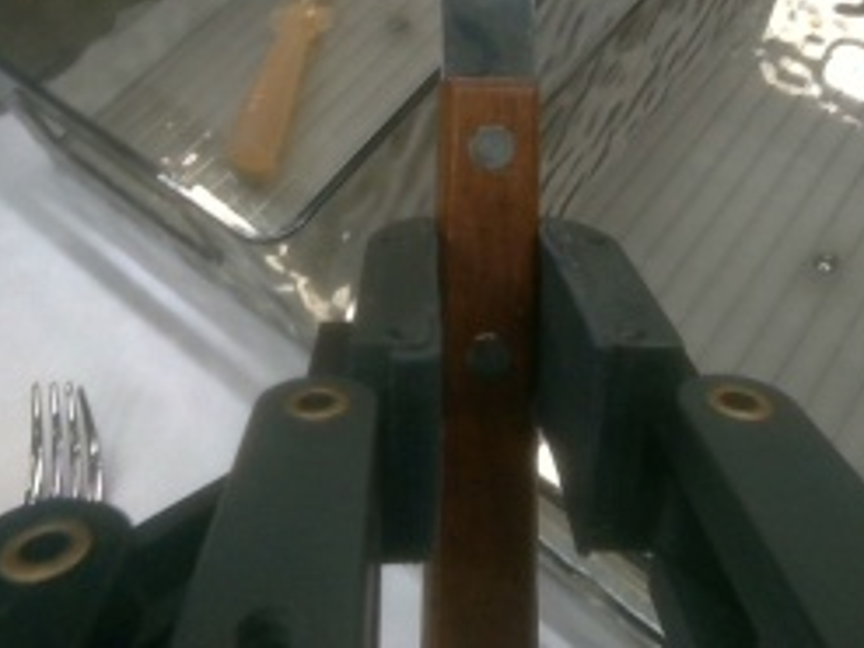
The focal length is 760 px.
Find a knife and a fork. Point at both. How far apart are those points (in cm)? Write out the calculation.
Knife: pixel (477, 579), depth ≈ 8.5 cm
Fork: pixel (68, 478), depth ≈ 22.7 cm
Offset across the image ≈ 11.7 cm
Depth offset = 22.7 - 8.5 = 14.2 cm
Straight-line distance = sqrt(offset across the image^2 + depth offset^2) = sqrt(11.7^2 + 14.2^2) = 18.4 cm
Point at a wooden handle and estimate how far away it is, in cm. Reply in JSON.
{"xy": [264, 127], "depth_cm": 27.7}
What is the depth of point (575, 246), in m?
0.086
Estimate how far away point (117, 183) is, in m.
0.244
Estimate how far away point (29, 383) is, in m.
0.244
